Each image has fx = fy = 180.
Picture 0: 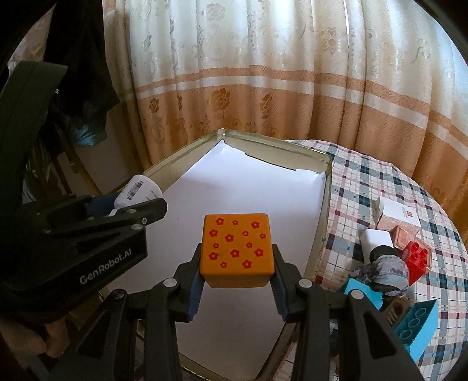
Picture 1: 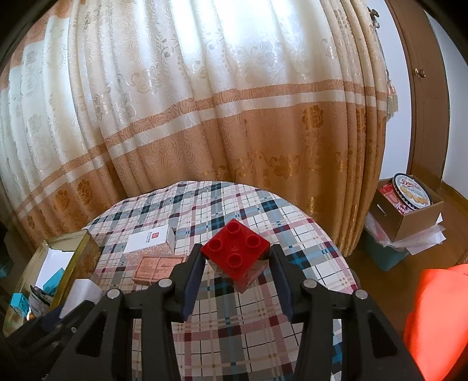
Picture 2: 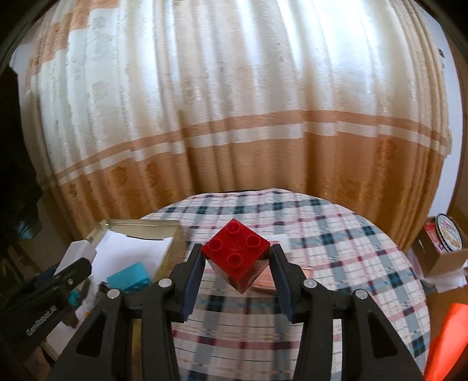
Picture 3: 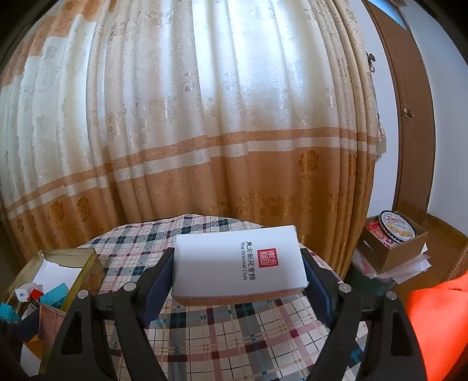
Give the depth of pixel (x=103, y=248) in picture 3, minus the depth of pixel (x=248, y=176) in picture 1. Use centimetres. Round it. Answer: -17 centimetres
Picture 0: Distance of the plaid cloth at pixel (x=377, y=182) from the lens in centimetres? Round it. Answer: ~26 centimetres
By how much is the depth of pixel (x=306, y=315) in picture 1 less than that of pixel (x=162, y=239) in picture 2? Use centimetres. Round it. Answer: 25 centimetres
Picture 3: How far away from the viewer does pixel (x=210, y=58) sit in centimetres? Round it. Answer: ~39 centimetres
